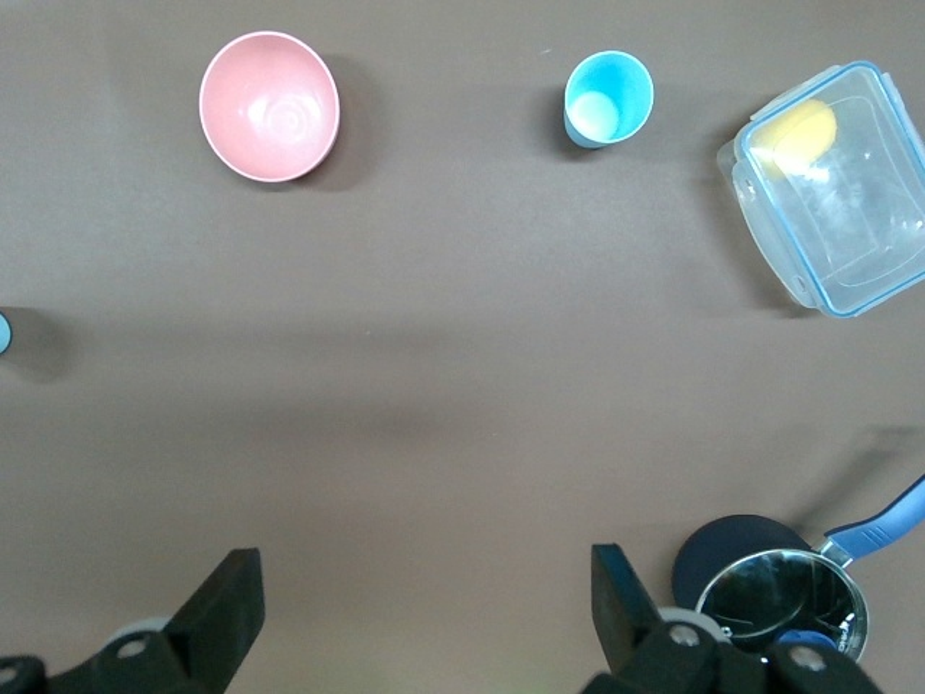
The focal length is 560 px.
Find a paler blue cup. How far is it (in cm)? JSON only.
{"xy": [609, 90], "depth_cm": 54.0}
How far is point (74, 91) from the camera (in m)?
0.579
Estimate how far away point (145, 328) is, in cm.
61.7
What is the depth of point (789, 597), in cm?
58.7
